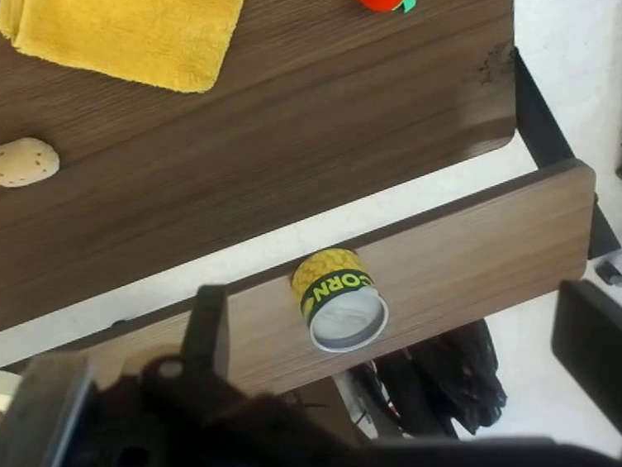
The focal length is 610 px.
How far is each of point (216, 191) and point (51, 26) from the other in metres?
0.209

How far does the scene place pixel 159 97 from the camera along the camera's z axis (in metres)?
0.524

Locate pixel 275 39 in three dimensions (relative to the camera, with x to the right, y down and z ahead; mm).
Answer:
(-31, -167, 522)

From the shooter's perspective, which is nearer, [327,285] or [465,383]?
[327,285]

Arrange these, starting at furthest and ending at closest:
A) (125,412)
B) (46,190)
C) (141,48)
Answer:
(46,190) > (141,48) > (125,412)

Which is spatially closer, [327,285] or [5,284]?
[327,285]

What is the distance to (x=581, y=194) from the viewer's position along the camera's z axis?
57.3 cm

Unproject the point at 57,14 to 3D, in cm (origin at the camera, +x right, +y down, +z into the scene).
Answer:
(-18.8, -16.2, 44.5)

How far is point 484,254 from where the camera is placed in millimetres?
587

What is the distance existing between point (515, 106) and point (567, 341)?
517mm

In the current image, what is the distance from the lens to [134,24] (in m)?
0.465

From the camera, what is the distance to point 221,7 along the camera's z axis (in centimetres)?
47.7

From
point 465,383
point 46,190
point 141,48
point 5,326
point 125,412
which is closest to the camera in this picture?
point 125,412

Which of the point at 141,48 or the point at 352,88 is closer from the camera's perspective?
the point at 141,48

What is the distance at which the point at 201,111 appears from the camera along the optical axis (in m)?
0.541

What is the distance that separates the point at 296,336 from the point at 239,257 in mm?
871

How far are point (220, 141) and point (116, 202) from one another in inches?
4.54

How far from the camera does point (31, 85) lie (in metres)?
0.491

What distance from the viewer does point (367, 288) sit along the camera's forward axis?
0.503 meters

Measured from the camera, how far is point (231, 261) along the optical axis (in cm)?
145.9

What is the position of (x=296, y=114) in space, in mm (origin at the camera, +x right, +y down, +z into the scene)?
(-14, -111, 567)

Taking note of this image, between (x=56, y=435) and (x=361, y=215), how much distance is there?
1412 mm

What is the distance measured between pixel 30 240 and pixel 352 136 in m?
0.325
